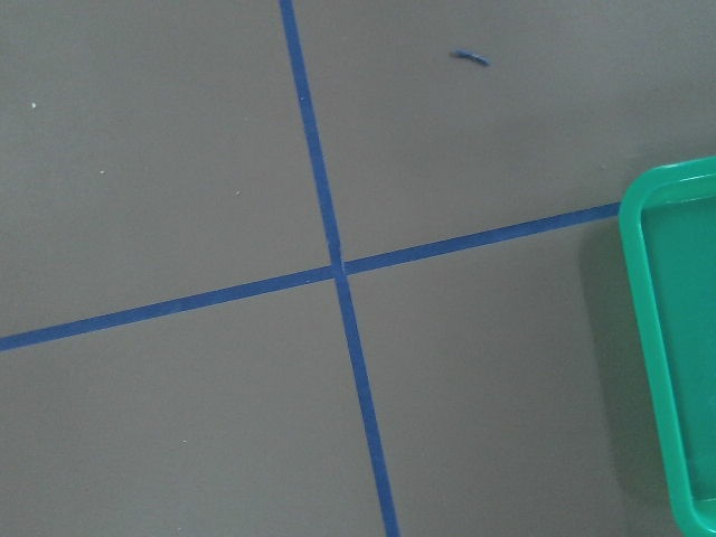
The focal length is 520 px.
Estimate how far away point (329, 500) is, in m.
0.384
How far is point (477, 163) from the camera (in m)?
0.389
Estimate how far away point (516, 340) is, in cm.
38.5
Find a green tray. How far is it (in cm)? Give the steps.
Pixel: (667, 213)
Edge pixels: (667, 166), (667, 480)
Span in the image = 480 − 166 = 314 px
True span ≈ 21.1 cm
Distance = focal length × true span / span in the image = 520 × 21.1 / 314 = 34.9 cm
